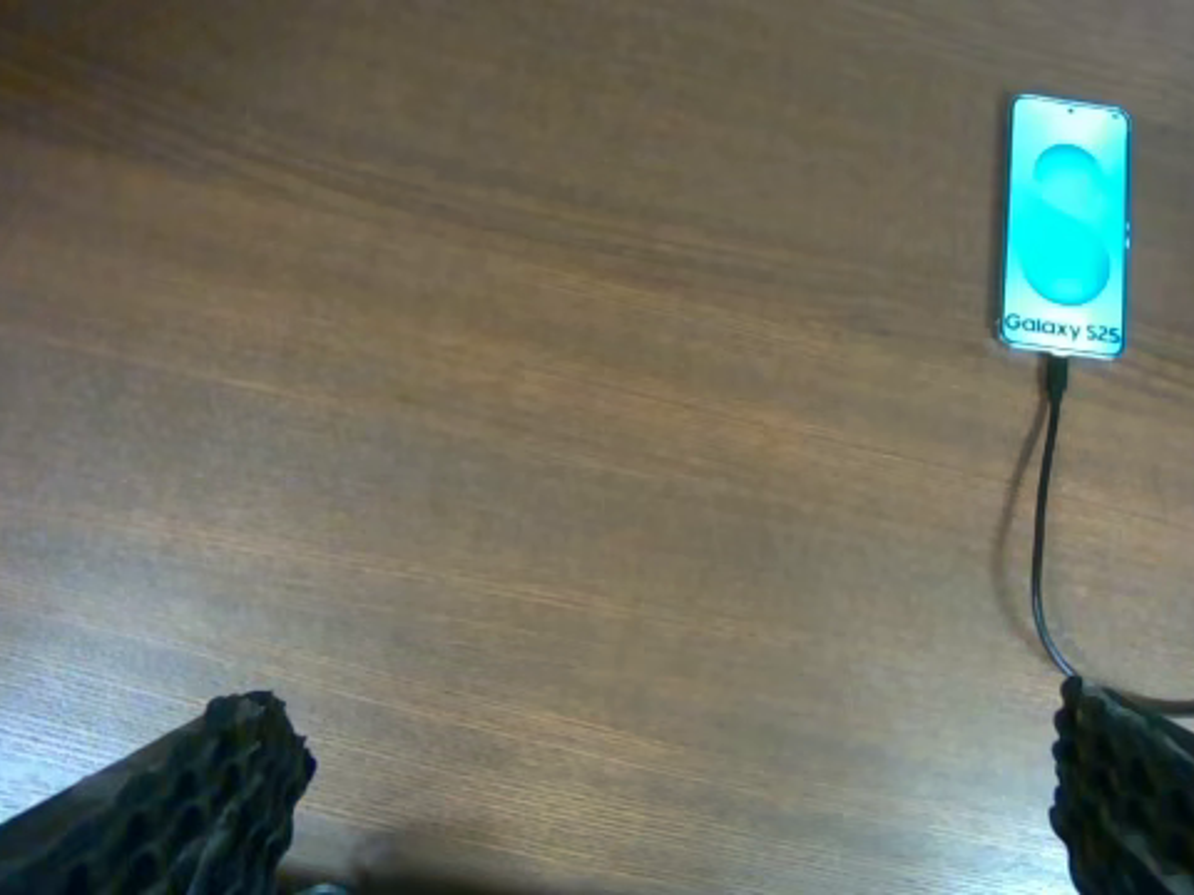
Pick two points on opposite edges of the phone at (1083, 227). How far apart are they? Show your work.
Actual size ≈ 6.8 cm
Edges: (1009, 222), (1128, 230)
Apparent size = √((1128 - 1009)² + (230 - 222)²) = 119 px
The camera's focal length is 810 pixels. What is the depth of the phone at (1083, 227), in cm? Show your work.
Depth = focal length × actual size / apparent size = 810 × 6.8 / 119 = 46.3 cm
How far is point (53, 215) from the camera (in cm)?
39.3
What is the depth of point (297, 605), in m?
0.38
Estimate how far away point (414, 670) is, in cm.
38.0
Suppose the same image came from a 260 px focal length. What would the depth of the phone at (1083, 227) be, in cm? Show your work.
Depth = focal length × actual size / apparent size = 260 × 6.8 / 119 = 14.9 cm
